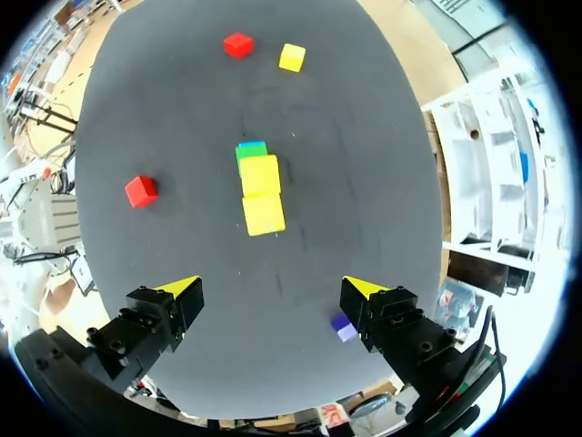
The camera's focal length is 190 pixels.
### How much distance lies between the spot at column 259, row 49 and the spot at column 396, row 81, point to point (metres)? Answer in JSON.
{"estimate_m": 0.257}

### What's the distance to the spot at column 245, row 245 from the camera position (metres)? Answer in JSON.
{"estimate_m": 0.239}

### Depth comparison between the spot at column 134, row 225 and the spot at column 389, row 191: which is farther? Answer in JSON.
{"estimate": "spot at column 389, row 191"}

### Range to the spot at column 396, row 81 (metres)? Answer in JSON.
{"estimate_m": 0.250}

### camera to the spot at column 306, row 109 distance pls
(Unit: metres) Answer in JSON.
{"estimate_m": 0.237}

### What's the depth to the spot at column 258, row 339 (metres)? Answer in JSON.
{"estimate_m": 0.251}

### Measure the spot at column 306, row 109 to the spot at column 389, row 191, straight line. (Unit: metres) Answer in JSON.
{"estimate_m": 0.173}

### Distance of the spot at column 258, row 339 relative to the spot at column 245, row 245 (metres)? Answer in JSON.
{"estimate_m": 0.155}

